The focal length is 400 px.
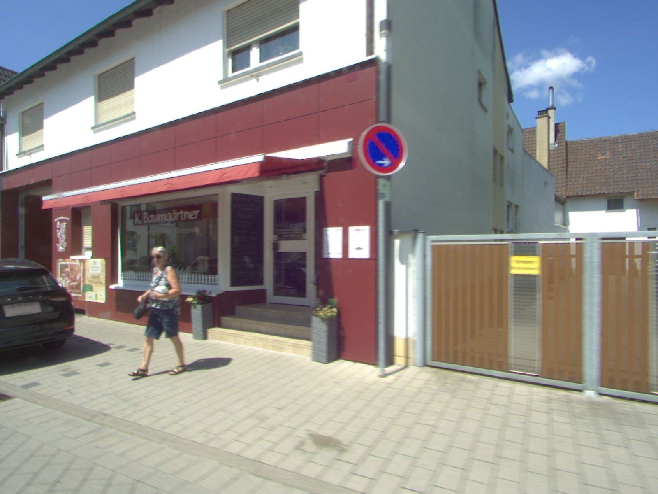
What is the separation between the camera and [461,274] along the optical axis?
5180mm

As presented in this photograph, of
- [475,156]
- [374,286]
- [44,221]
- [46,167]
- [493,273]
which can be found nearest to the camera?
[493,273]

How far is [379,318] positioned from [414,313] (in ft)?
1.64

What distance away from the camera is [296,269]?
869 cm

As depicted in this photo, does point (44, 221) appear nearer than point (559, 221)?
Yes

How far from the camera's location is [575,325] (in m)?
4.50

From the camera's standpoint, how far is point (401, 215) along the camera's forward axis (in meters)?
6.09

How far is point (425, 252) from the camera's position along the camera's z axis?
5.38 meters

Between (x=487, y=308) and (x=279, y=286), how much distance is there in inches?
211

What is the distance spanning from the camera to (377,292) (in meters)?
5.35

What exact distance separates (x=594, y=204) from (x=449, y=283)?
22.4 metres

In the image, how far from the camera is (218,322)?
719 centimetres

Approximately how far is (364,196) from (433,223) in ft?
8.11

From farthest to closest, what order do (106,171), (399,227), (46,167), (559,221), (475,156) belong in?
(559,221), (46,167), (475,156), (106,171), (399,227)

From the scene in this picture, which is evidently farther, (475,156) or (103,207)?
(475,156)

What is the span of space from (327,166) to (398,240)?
148cm

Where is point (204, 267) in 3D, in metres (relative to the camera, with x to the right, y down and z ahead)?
(-2.47, 0.40, 7.86)

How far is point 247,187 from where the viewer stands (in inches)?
298

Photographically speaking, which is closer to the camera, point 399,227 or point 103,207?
point 399,227

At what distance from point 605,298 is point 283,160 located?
14.5 ft

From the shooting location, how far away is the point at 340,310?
18.9ft

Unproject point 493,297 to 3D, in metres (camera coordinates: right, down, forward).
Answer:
(1.97, 0.59, 4.96)

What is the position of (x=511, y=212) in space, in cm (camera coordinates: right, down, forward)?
(633, -114, 1443)
